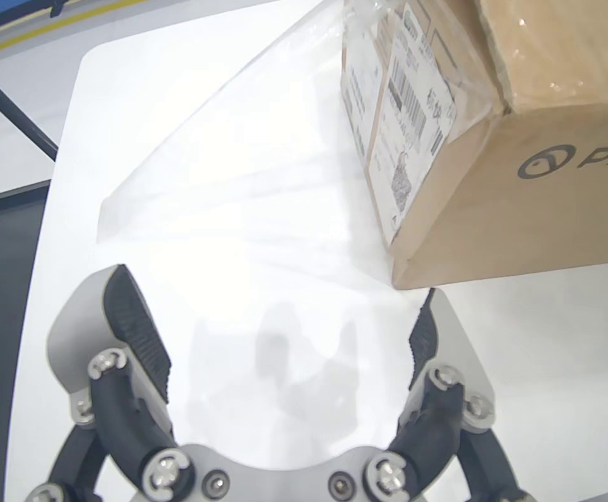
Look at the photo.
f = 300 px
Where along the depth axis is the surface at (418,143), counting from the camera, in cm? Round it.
about 16 cm
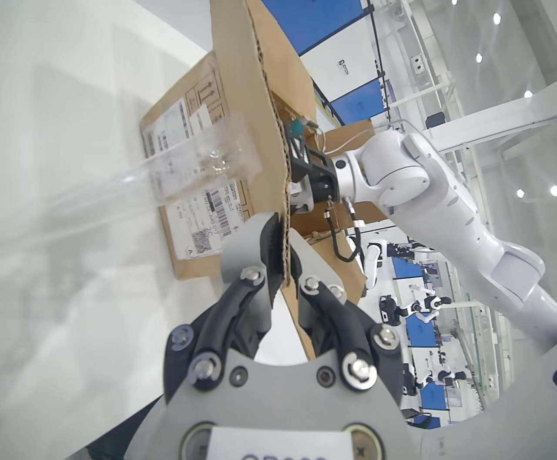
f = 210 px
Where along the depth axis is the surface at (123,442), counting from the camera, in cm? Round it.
about 20 cm
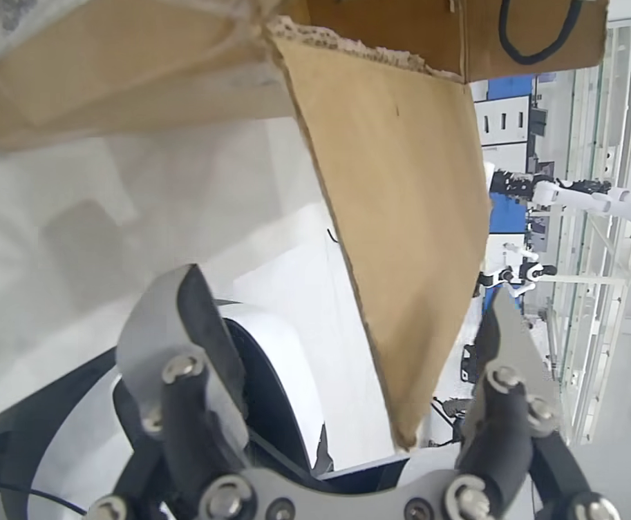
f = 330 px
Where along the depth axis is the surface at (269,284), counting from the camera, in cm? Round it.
about 130 cm
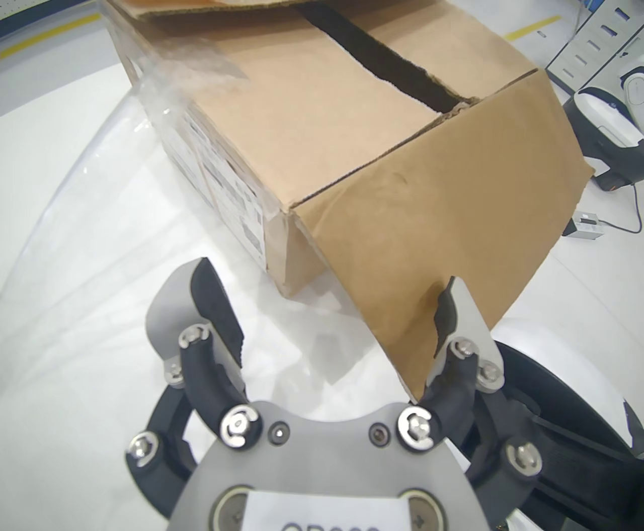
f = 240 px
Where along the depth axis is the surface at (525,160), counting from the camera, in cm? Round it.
about 18 cm
